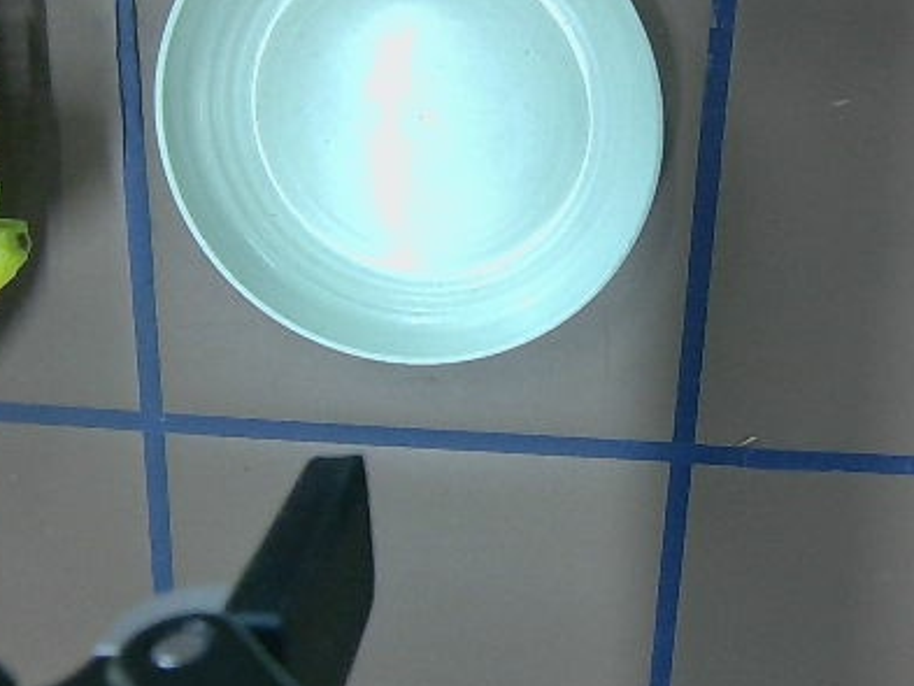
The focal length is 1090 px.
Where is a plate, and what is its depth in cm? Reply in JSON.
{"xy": [408, 108], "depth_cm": 43.4}
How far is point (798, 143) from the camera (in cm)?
44.5
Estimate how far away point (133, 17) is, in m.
0.43
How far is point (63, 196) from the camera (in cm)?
45.3
